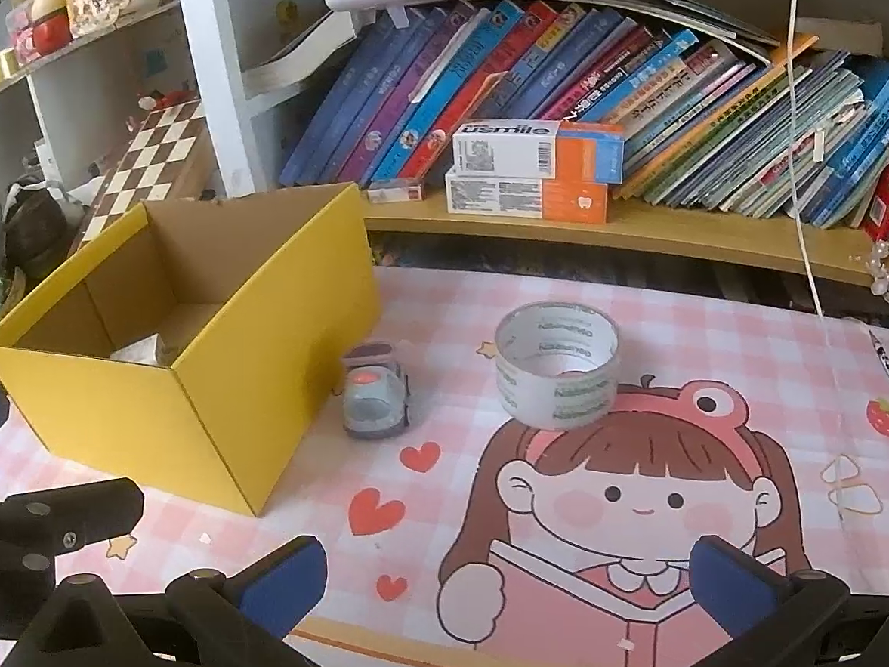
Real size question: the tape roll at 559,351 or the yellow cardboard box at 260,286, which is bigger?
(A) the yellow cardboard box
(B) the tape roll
(A)
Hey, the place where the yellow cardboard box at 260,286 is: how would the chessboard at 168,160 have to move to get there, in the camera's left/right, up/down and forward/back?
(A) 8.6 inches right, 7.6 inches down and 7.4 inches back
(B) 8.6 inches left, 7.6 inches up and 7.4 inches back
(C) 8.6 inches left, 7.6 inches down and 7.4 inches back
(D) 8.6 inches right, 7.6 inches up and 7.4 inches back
(A)
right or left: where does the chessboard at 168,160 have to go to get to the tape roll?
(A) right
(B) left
(A)
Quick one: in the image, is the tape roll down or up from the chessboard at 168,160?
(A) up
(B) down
(B)
